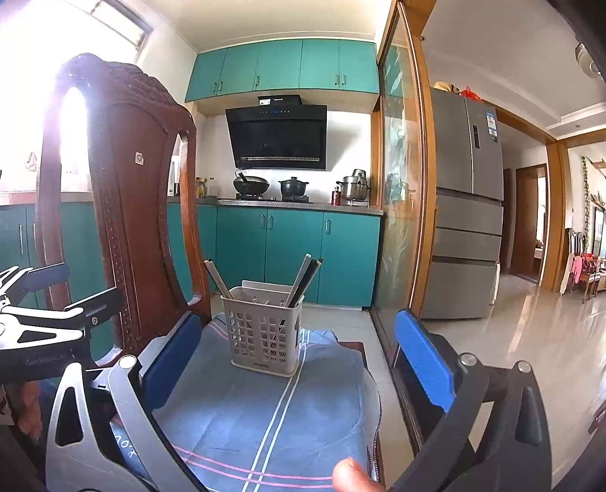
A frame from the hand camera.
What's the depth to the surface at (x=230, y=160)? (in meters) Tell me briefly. About 2.22 m from the camera.
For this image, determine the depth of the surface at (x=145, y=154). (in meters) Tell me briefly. 0.35 m.
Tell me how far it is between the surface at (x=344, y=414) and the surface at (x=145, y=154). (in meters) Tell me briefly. Just about 0.58 m.
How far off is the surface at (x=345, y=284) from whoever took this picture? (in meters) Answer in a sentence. I'd say 1.75 m.
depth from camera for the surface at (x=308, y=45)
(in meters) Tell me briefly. Maybe 1.57 m.
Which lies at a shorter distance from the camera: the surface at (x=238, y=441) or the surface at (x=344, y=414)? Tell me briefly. the surface at (x=238, y=441)
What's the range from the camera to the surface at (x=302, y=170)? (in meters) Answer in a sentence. The camera is 2.16 m from the surface at (x=302, y=170).
